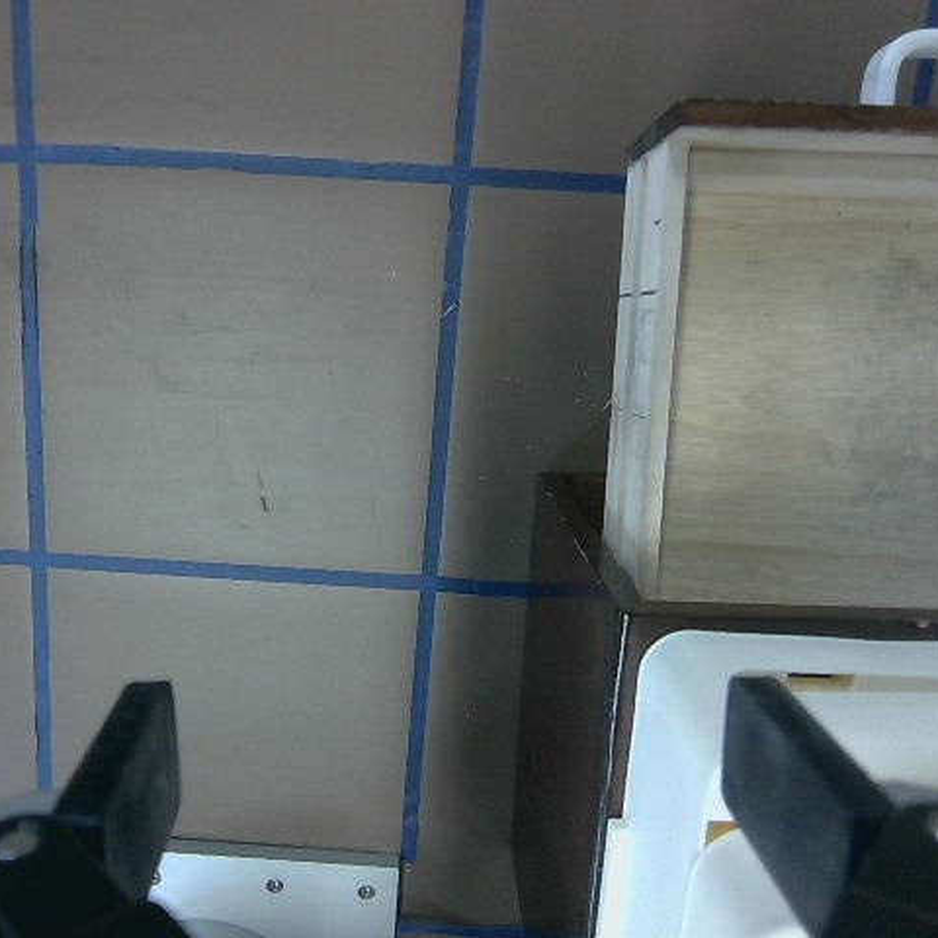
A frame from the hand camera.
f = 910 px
alignment offset from the gripper axis to the handle - right: 18.4 centimetres, up: 15.5 centimetres
the handle ahead of fingertips along the approach axis - 22.0 centimetres
